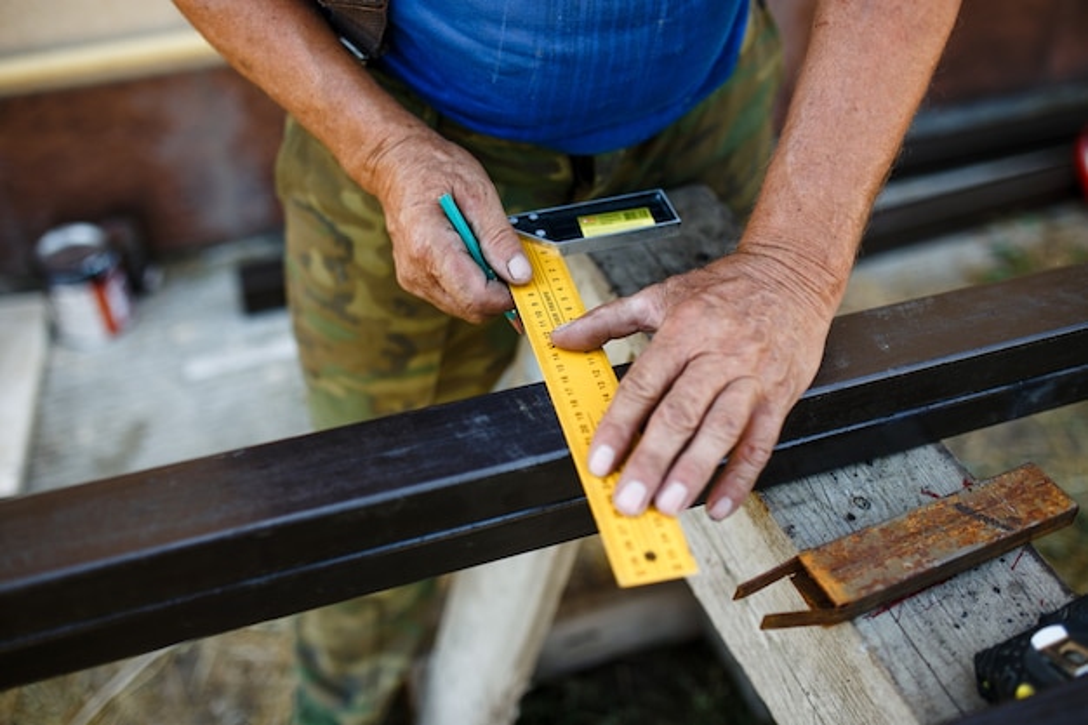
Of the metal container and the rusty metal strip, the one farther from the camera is the metal container.
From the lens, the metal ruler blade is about 77.5 cm away.
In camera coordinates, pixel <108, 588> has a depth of 72.4 cm.
